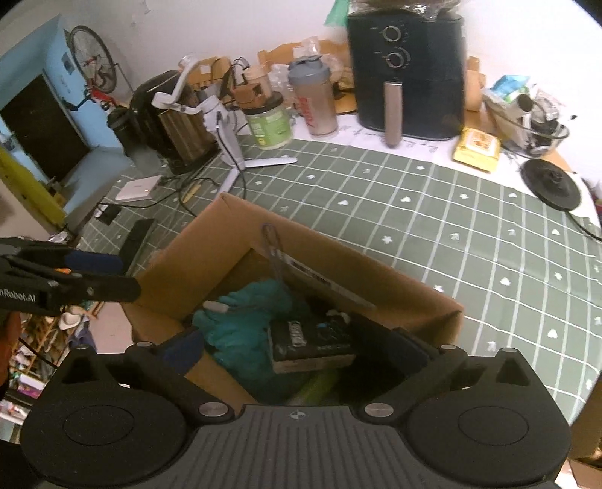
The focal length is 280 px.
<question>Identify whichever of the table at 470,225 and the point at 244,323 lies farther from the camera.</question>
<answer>The table</answer>
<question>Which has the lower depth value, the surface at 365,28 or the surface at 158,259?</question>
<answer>The surface at 158,259</answer>
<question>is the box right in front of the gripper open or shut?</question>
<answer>open at the top</answer>
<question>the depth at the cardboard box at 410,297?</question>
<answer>7.7 in</answer>
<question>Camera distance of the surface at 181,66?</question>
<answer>14.7 in</answer>
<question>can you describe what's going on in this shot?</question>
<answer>a gripper hovers over a box of mixed items on a table with a checked cover, with kitchen things along the back and a bike hung up in the background.</answer>
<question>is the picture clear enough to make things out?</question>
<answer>yes, it's fairly sharp and well lit, though the inside of the box is in shadow.</answer>
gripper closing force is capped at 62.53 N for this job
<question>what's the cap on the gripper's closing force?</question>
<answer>62.53 N</answer>
